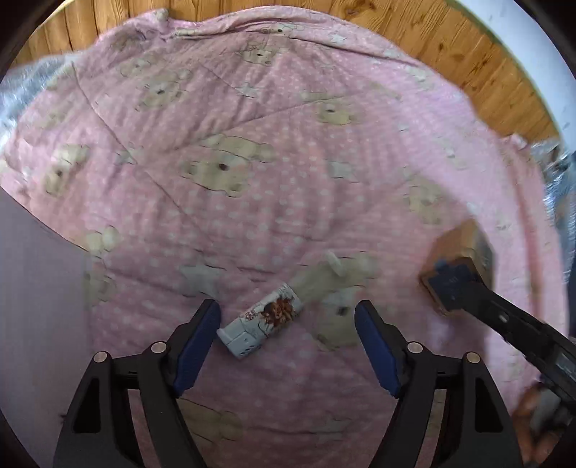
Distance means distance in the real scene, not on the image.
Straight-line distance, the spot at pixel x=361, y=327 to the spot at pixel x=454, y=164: 0.233 m.
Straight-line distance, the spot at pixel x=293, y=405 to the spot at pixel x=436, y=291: 0.116 m.
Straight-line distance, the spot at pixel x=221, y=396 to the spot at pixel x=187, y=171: 0.146 m.
